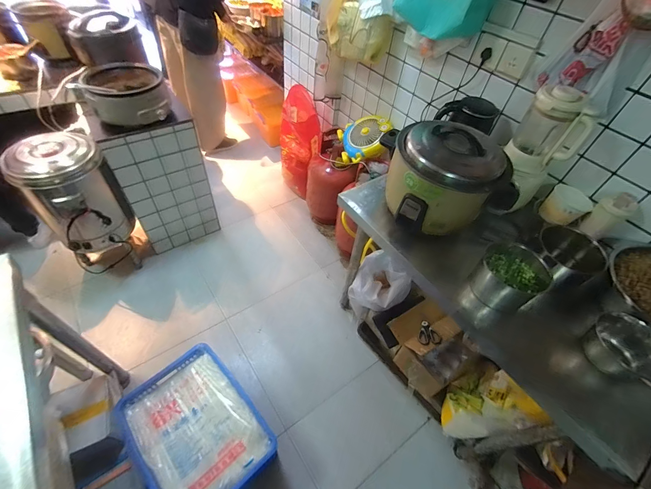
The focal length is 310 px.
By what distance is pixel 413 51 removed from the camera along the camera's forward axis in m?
1.234

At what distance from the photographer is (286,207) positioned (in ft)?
6.809

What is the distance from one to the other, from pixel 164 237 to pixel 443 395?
160.3 centimetres

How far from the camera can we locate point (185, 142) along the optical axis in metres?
1.461

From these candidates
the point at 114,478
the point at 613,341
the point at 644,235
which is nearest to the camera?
the point at 613,341

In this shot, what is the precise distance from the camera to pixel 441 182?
86.7 centimetres

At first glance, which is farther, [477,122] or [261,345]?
[261,345]

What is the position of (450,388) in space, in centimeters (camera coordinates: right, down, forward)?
(48.5, 55.7, 118.9)

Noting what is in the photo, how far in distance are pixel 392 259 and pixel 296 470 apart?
93.9 cm

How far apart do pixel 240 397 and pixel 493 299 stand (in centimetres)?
93.1

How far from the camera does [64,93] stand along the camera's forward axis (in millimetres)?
1476

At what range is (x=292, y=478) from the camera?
3.952ft

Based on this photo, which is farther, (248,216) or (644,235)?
(248,216)

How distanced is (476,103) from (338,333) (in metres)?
1.139

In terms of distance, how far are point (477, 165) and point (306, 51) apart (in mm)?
1435

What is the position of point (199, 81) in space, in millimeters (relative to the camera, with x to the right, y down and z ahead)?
(-781, -1013, 1910)

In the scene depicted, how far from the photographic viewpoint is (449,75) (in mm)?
1177

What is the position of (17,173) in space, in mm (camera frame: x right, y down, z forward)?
(-1177, -272, 1174)

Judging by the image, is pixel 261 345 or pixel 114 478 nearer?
pixel 114 478

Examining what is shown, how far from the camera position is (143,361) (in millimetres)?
1402

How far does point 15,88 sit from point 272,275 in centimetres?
149.3

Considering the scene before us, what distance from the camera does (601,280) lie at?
0.822 metres

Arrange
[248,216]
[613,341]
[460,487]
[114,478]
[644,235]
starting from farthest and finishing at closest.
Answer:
[248,216] → [460,487] → [114,478] → [644,235] → [613,341]
